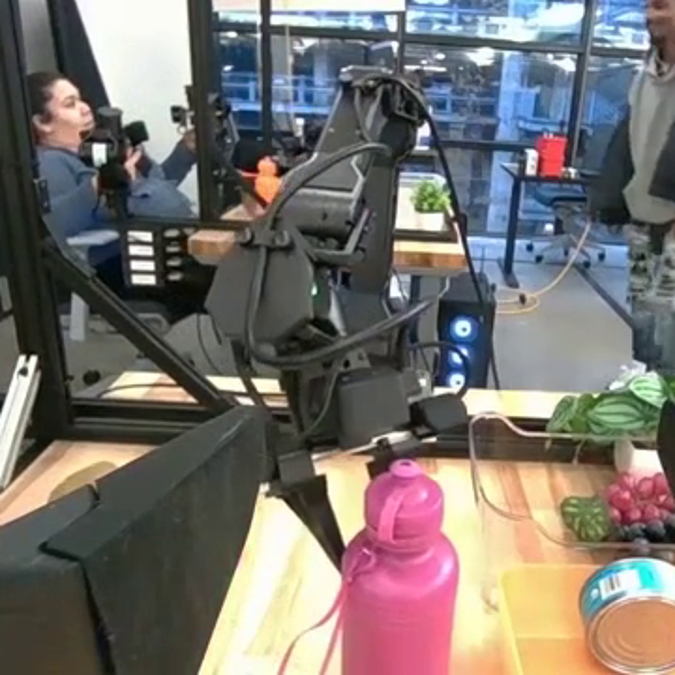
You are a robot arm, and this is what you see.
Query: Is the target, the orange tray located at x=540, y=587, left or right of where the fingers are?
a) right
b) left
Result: a
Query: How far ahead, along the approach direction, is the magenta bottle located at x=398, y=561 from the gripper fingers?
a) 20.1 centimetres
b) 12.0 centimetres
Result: a
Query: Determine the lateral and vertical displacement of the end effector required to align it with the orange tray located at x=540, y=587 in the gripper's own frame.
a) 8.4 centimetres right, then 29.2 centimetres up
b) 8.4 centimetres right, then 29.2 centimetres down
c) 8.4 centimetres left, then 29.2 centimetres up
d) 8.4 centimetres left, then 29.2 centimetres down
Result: b
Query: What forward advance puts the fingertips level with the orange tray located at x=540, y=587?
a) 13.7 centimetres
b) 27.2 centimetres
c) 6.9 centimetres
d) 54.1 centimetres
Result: b
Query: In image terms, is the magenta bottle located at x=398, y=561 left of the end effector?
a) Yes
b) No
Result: a
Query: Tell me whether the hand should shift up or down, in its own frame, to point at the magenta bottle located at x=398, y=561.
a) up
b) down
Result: b
